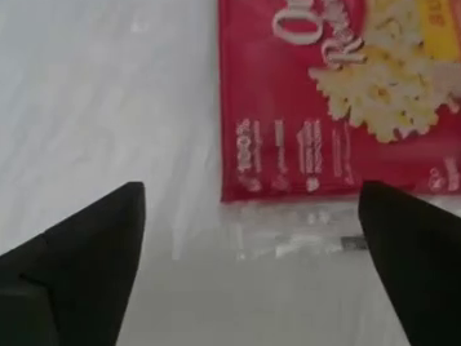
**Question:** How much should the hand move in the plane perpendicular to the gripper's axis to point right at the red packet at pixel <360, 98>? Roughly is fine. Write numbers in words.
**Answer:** right by four centimetres / up by two centimetres

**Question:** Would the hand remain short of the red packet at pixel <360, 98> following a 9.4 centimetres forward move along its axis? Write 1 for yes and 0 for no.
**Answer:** 0

